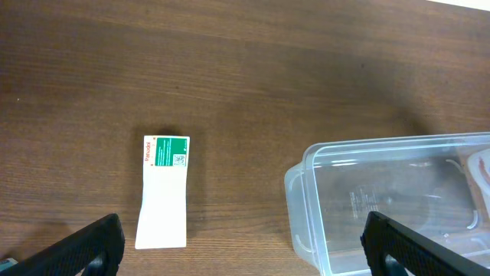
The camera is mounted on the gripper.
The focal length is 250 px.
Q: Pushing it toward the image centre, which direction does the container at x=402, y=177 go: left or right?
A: Left
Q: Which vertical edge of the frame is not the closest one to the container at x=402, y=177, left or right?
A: Left
